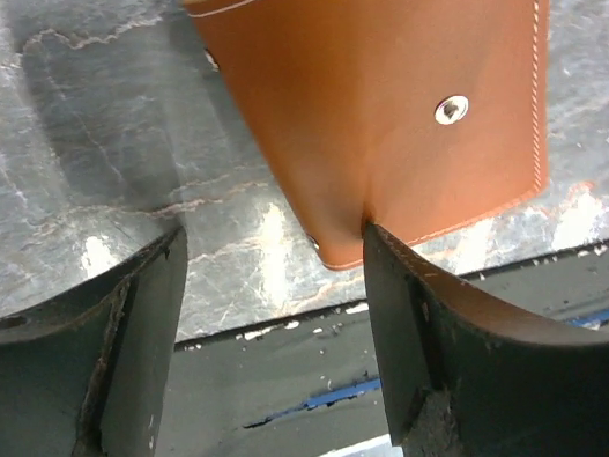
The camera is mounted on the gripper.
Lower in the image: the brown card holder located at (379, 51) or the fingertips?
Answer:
In the image, the fingertips appear lower than the brown card holder located at (379, 51).
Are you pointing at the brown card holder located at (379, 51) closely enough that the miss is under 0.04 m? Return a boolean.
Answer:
false
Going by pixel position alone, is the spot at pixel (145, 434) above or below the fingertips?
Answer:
The spot at pixel (145, 434) appears below the fingertips in the picture.
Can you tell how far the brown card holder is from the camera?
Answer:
Depth: 0.107 m.
